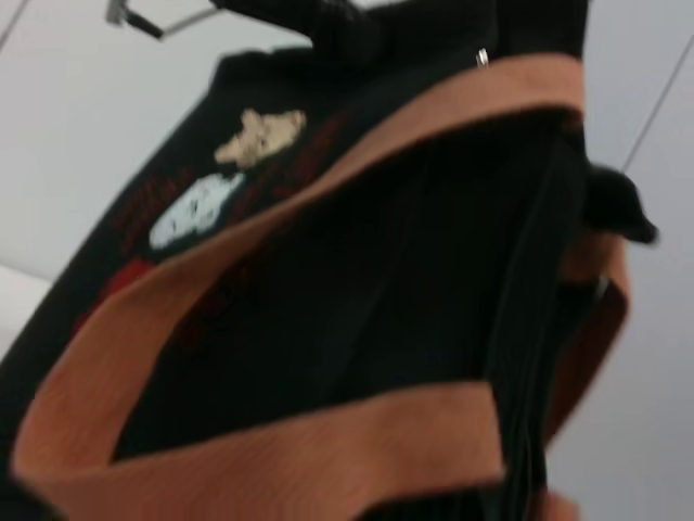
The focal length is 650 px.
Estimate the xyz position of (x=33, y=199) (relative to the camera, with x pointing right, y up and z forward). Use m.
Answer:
(-0.339, 0.066, 0.701)

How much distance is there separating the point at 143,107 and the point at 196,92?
0.207 ft

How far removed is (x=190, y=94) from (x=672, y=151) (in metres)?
0.51

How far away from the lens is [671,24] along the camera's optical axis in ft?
2.21

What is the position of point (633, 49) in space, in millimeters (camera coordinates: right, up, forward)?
(292, 222, 692)

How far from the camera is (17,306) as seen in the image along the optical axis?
2.074ft

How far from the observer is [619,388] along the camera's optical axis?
0.58 metres

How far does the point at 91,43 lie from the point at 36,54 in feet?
0.18

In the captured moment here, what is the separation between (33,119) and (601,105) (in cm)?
58.6

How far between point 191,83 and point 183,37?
0.161 feet

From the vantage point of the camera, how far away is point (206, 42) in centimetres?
74.8

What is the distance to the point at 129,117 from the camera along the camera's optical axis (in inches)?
28.64

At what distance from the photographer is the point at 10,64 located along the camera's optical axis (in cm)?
64.7

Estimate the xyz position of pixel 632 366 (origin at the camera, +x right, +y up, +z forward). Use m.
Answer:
(0.244, -0.091, 0.581)

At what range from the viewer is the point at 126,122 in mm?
728

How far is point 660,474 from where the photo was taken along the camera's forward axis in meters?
0.54

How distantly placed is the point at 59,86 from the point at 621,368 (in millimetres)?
611

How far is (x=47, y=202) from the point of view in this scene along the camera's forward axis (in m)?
0.71
